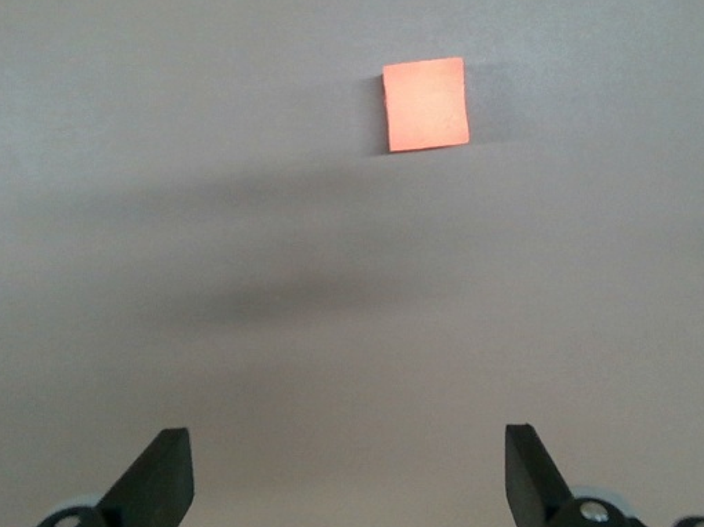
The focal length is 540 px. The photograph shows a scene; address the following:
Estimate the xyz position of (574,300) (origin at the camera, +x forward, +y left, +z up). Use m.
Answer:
(0.475, -0.203, -0.033)

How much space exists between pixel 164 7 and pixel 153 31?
0.070ft

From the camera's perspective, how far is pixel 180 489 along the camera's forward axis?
147 mm

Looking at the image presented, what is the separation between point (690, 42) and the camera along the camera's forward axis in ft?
1.36

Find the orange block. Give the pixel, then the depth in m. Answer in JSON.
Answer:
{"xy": [424, 104], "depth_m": 0.404}

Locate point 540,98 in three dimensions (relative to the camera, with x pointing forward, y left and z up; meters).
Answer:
(0.435, -0.159, 0.139)

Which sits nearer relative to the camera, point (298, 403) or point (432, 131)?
point (432, 131)

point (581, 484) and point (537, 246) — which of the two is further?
point (581, 484)

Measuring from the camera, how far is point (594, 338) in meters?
0.48

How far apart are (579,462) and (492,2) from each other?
433 mm

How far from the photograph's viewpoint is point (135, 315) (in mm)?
511

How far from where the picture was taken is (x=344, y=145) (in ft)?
1.50

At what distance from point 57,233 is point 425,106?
0.35 m

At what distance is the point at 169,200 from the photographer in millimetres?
482

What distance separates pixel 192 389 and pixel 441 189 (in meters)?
0.30

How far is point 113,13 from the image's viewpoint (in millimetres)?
446

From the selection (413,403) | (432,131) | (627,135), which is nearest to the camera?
(432,131)

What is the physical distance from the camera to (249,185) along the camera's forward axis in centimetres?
47.3
